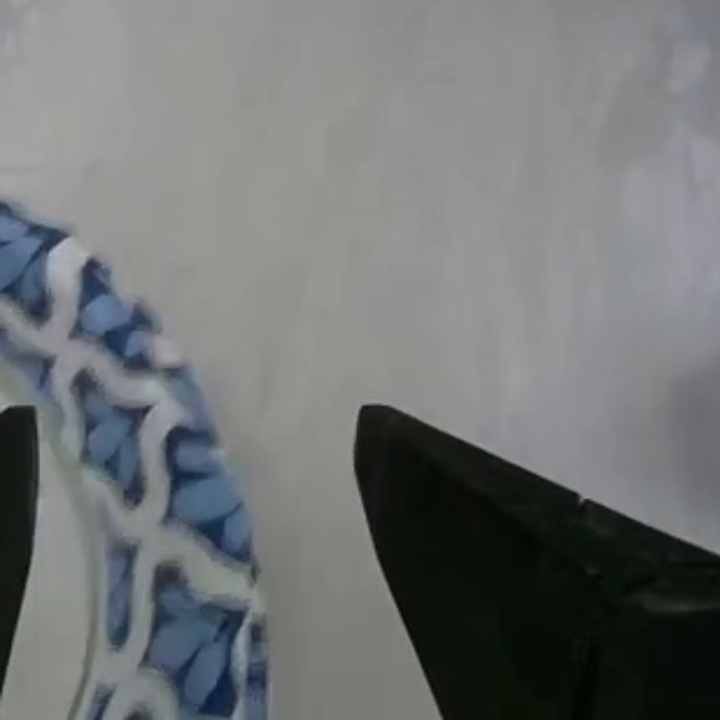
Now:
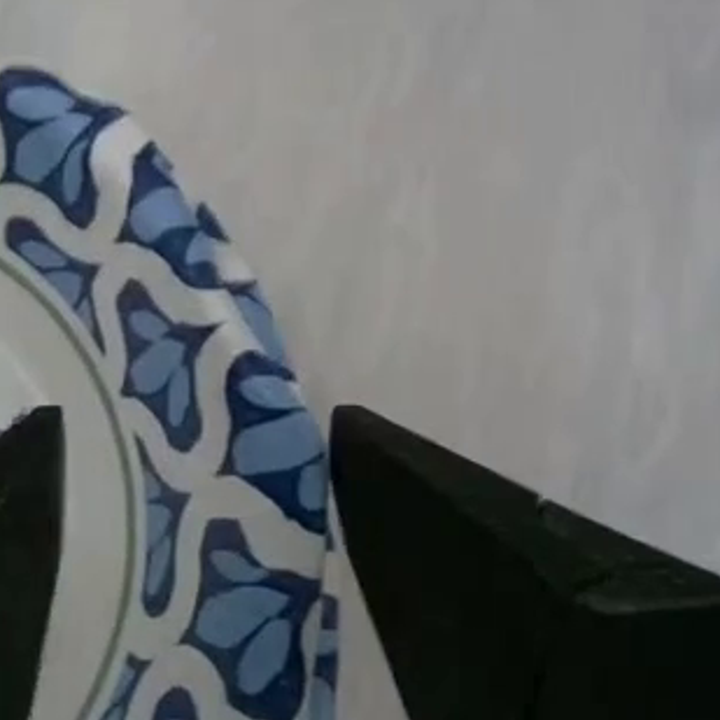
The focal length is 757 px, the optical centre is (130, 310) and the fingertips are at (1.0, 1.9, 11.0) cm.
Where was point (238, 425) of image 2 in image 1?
[176, 484]
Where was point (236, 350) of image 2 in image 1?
[169, 425]
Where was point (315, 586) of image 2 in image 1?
[244, 609]
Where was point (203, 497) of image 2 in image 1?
[151, 543]
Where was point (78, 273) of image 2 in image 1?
[37, 364]
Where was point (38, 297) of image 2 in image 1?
out of view
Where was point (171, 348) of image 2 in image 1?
[118, 423]
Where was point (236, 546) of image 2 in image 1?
[179, 581]
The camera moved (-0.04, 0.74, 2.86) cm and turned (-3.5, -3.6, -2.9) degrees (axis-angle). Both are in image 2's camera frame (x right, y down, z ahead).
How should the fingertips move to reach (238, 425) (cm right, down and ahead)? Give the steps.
In image 1: (176, 484)
Lens distortion: small
Without the rotation = (176, 484) rotated by (3.5, 3.6, 2.9) degrees = (215, 440)
Parallax in x = 215 − 238 = -23 px
Pixels from centre = 215 − 130 = 85 px
Depth = (focal length × move right − pixels from centre × move ahead) / parallax = (757 × (-0.04) − 85 × 2.86) / (-23) = (-30.28 − 243.1) / (-23) = -273.38 / (-23) = 11.9 cm
Right of the camera = (x − centre x) × depth / focal length = (238 − 130) × 11.9 / 757 = 1.7 cm
Down from the camera = (y − centre y) × depth / focal length = (425 − 310) × 11.9 / 757 = 1.8 cm
From the fingertips = (right, down, depth) − fingertips = (1.7, 1.8, 11.9) − (1.0, 1.9, 11.0) = (0.7, -0.1, 0.9) cm
Would closing now pinch that exact spot? maybe
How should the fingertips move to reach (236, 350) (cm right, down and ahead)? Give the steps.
In image 1: (169, 425)
Lens distortion: small
Without the rotation = (169, 425) rotated by (3.5, 3.6, 2.9) degrees = (212, 382)
Parallax in y = 382 − 350 = 32 px
Pixels from centre = 382 − 310 = 72 px
Depth = (focal length × move down − pixels from centre × move ahead) / parallax = (757 × 0.74 − 72 × 2.86) / 32 = (560.18 − 205.92) / 32 = 354.26 / 32 = 11.1 cm
Right of the camera = (x − centre x) × depth / focal length = (236 − 130) × 11.1 / 757 = 1.6 cm
Down from the camera = (y − centre y) × depth / focal length = (350 − 310) × 11.1 / 757 = 0.6 cm
From the fingertips = (right, down, depth) − fingertips = (1.6, 0.6, 11.1) − (1.0, 1.9, 11.0) = (0.6, -1.3, 0.1) cm
Would closing now pinch that exact spot? maybe
